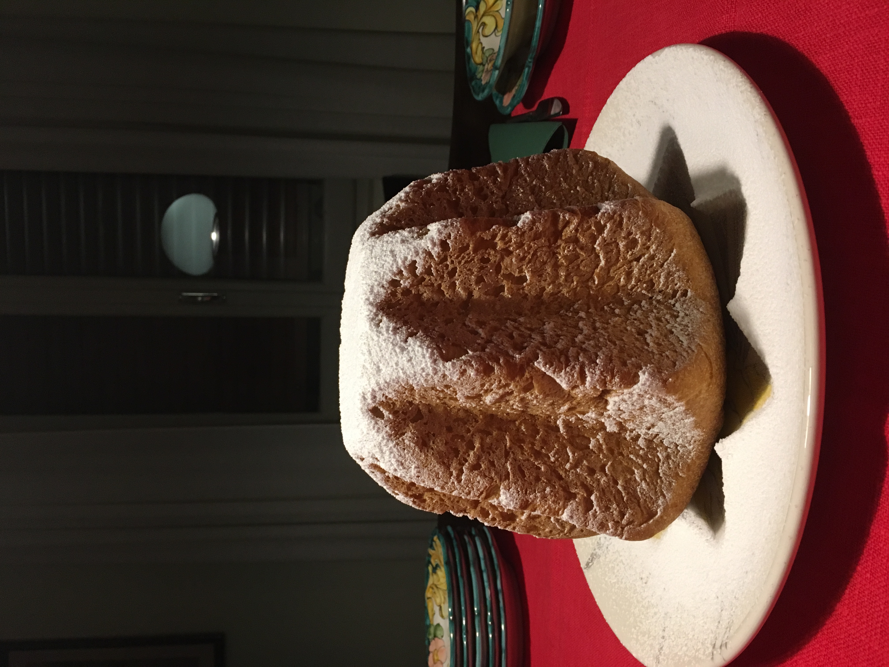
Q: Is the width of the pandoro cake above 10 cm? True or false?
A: true
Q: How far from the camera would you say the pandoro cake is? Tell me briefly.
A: I'd estimate 47.2 cm.
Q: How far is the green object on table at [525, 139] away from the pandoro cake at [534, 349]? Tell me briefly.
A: Around 38.3 cm, point to point.
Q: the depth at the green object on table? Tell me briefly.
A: The green object on table sits about 81.1 cm away.
